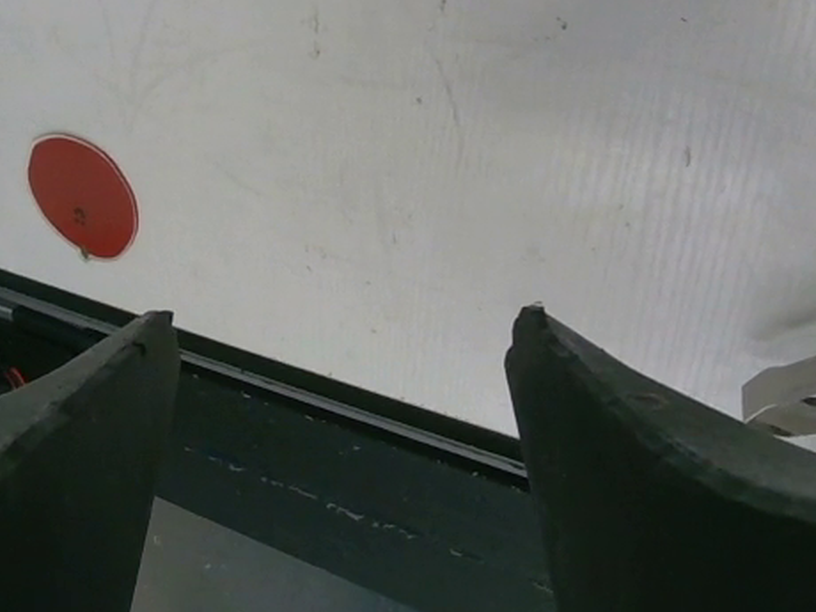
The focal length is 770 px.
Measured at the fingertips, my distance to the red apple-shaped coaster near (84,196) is 37 centimetres.
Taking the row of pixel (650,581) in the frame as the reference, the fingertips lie above it.
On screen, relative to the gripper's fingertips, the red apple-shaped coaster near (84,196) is higher.
